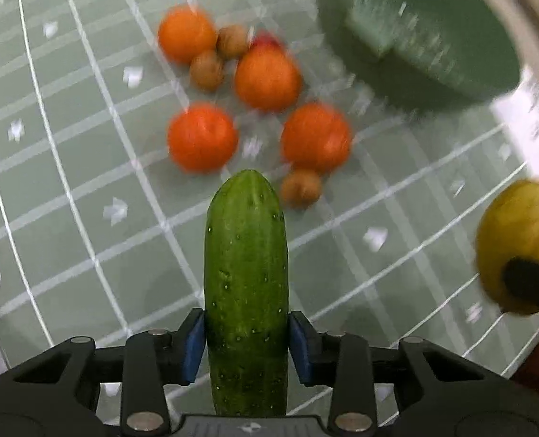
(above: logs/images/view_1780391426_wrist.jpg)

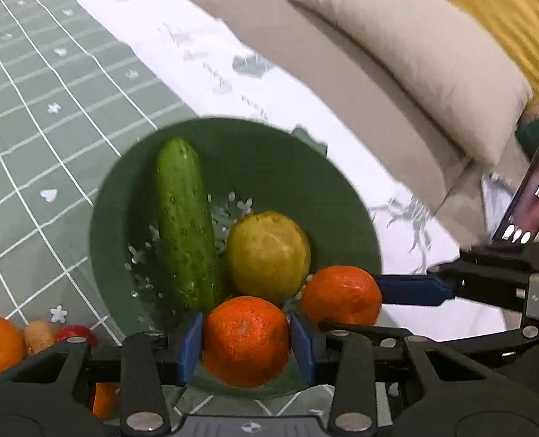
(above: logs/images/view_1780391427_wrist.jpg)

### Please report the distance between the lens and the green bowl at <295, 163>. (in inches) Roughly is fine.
11

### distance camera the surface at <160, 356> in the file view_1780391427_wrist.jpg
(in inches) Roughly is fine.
4

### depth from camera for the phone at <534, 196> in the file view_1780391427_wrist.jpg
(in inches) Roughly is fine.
15

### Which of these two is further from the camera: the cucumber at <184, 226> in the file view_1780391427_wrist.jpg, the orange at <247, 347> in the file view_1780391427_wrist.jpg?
cucumber

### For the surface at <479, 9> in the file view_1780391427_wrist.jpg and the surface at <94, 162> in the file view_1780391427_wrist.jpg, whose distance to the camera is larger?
surface at <479, 9> in the file view_1780391427_wrist.jpg

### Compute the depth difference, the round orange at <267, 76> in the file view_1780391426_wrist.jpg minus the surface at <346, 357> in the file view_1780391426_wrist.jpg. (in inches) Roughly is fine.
5

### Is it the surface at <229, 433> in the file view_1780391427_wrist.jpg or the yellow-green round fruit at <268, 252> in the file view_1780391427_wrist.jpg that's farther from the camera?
yellow-green round fruit at <268, 252> in the file view_1780391427_wrist.jpg

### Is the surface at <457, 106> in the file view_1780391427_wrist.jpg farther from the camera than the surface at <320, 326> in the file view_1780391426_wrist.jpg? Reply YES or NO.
YES

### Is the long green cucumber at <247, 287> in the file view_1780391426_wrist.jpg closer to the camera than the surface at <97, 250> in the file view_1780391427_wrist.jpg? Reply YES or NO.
YES

